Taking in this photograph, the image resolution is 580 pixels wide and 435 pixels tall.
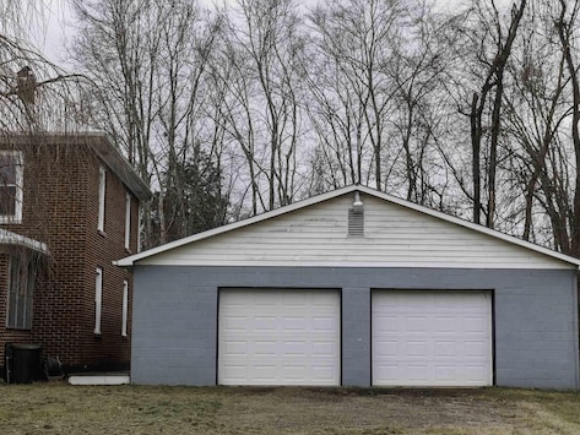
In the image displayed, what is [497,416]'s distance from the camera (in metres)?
12.3

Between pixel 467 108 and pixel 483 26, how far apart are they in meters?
3.04

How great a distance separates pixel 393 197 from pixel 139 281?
5.52 metres

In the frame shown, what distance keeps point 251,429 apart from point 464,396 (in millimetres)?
5897

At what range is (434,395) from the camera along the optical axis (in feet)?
50.1

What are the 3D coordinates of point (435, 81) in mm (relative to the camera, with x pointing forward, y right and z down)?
(31068, 5522, -5148)

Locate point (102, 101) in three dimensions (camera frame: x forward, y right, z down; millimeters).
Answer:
(7783, -1777, -1103)

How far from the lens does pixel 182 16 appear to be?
3288 cm

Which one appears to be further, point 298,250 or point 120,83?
point 120,83

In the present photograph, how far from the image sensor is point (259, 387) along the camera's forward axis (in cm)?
1631

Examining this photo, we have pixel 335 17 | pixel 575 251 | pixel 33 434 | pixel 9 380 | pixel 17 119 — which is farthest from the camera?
pixel 335 17

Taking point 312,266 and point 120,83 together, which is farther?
point 120,83

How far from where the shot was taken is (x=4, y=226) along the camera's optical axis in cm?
1005

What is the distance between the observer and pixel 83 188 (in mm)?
18241

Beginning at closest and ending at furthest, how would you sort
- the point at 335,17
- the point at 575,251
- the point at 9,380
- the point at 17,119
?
the point at 17,119 < the point at 9,380 < the point at 575,251 < the point at 335,17

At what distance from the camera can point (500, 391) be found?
1588cm

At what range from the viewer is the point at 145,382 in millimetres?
16474

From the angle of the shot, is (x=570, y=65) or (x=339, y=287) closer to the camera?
(x=339, y=287)

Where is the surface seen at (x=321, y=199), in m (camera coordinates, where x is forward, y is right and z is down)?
(16.94, 0.66, -0.38)

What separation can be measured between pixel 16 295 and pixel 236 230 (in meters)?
4.83

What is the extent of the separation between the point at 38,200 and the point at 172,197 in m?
28.1

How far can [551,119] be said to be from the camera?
2727cm

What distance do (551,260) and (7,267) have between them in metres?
11.2
